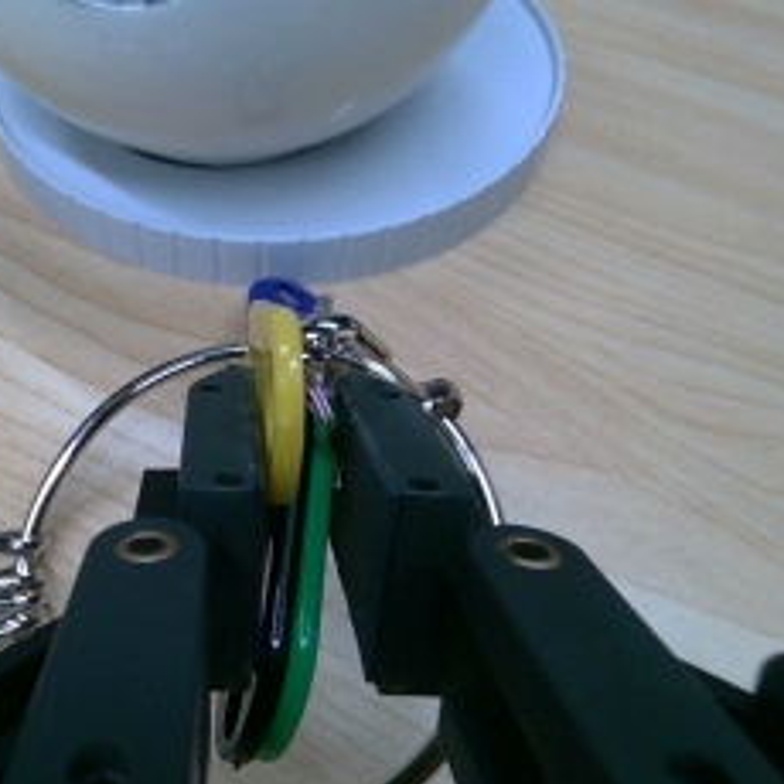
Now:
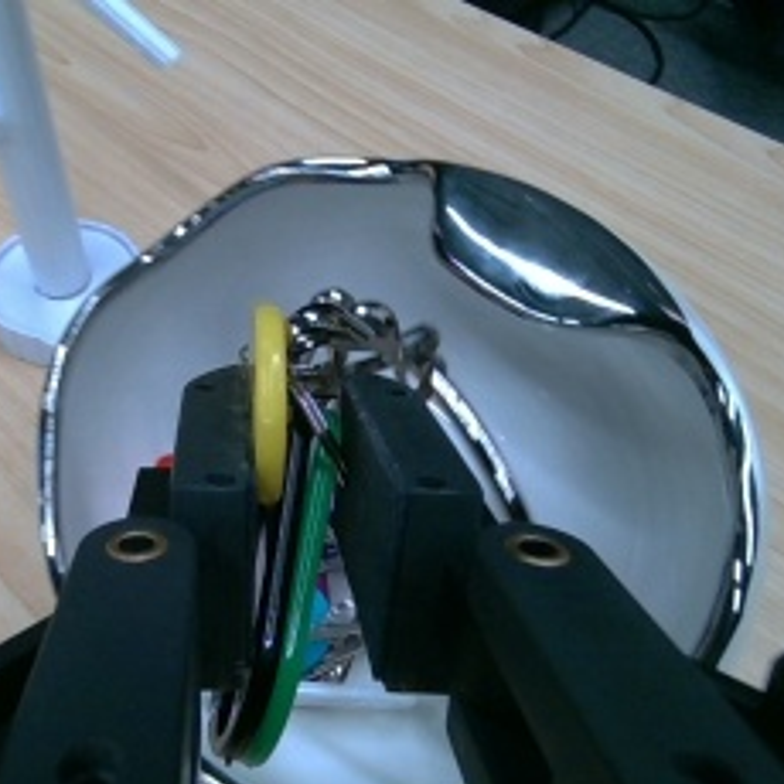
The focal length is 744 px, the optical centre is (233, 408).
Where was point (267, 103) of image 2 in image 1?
out of view
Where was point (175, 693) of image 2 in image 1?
on the gripper
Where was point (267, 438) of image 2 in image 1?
moved
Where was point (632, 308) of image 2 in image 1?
out of view
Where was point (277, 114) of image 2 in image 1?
out of view
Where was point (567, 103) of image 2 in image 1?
out of view
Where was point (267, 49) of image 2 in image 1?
out of view
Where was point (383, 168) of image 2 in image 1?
out of view
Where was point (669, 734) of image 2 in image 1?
on the gripper
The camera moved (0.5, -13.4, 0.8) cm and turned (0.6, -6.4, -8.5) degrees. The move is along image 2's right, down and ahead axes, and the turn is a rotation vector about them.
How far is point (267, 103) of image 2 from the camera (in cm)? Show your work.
In image 1: out of view, so can't triangulate
Depth by eye ≈ 34.1 cm
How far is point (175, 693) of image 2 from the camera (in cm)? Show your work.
In image 1: it moves with the camera, so can't triangulate
Depth by eye ≈ 5.3 cm
